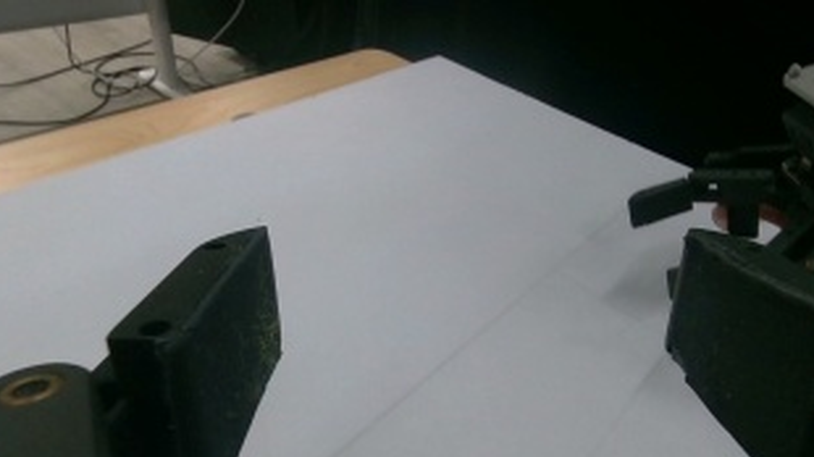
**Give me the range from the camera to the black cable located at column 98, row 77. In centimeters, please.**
198.5 centimetres

